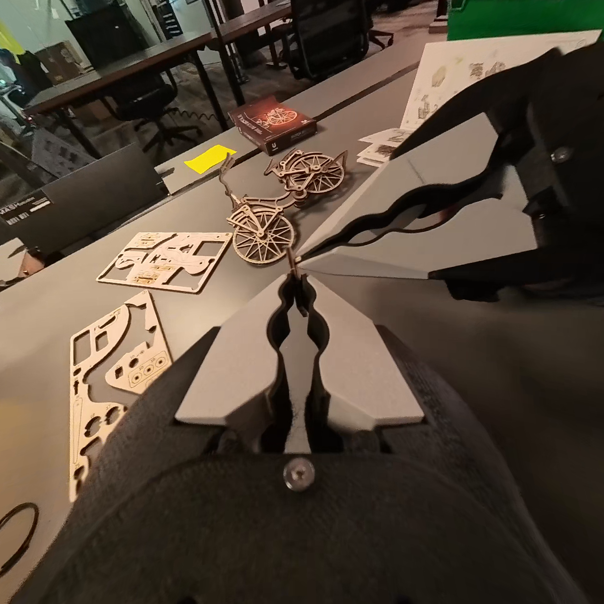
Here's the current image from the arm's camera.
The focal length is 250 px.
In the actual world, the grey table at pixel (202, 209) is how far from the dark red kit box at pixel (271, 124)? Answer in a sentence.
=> The grey table at pixel (202, 209) and the dark red kit box at pixel (271, 124) are 20.9 centimeters apart.
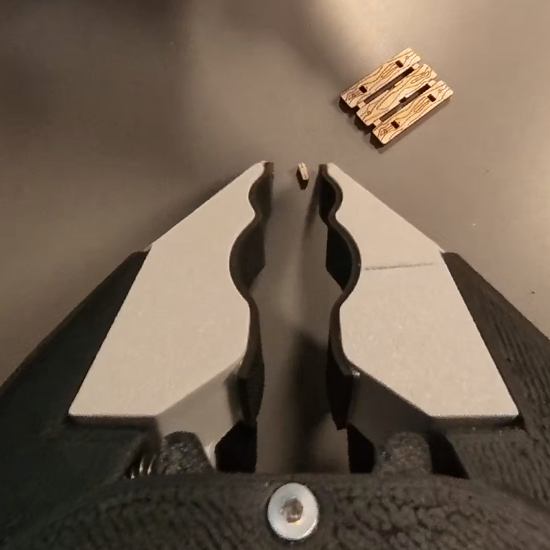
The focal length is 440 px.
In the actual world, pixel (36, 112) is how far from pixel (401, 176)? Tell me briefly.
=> Pixel (36, 112) and pixel (401, 176) are 13.4 centimeters apart.
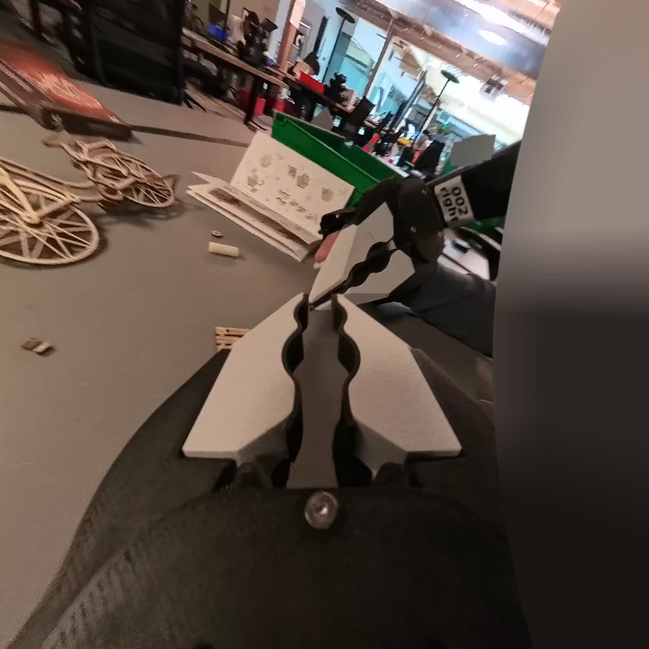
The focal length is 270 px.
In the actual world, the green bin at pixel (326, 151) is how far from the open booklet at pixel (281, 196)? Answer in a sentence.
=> The green bin at pixel (326, 151) and the open booklet at pixel (281, 196) are 9.2 centimeters apart.
